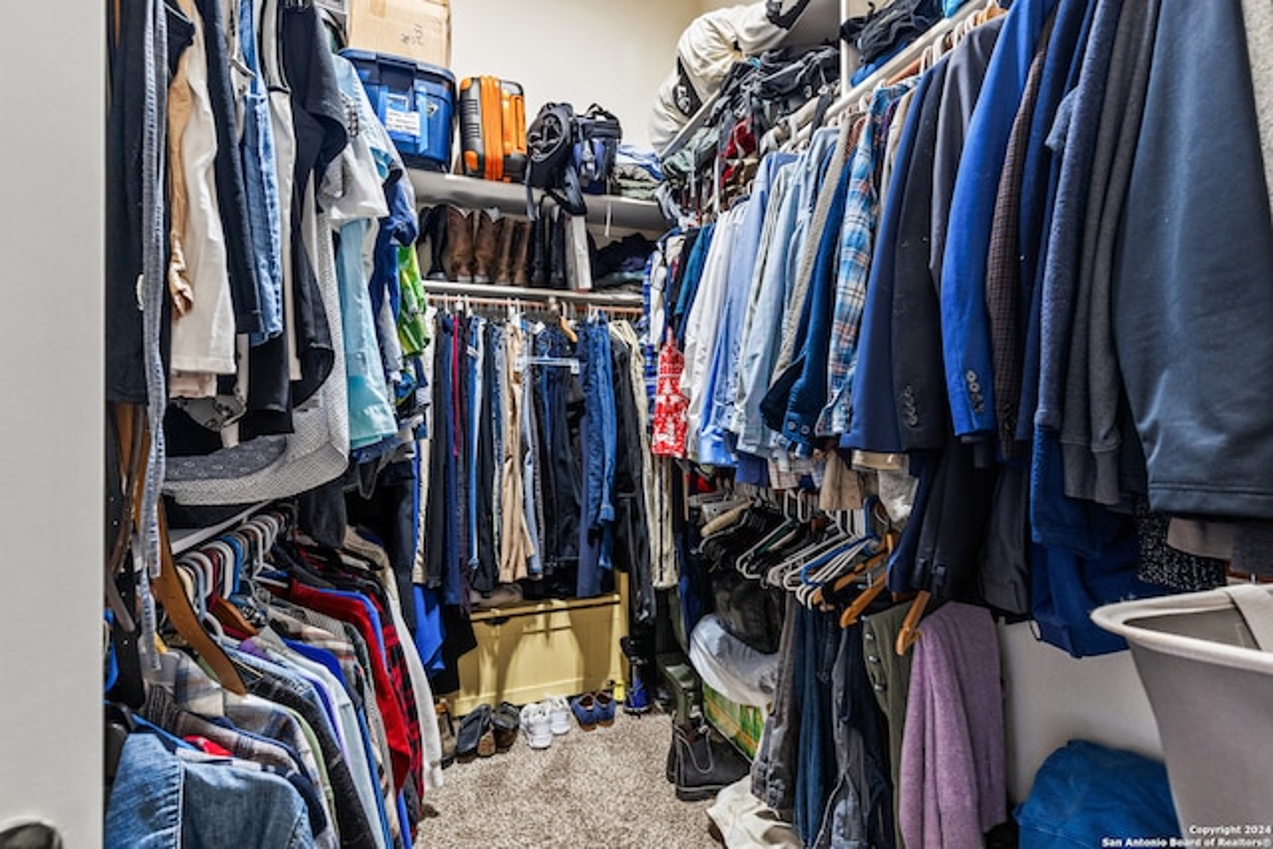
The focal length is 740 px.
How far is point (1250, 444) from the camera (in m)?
0.94
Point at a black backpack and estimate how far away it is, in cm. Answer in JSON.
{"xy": [553, 160], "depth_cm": 278.2}
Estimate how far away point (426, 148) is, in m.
2.60
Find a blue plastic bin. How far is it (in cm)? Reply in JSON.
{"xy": [410, 104], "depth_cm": 254.8}
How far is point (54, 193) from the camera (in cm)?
72.0
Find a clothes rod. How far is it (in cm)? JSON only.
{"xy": [532, 293], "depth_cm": 291.4}
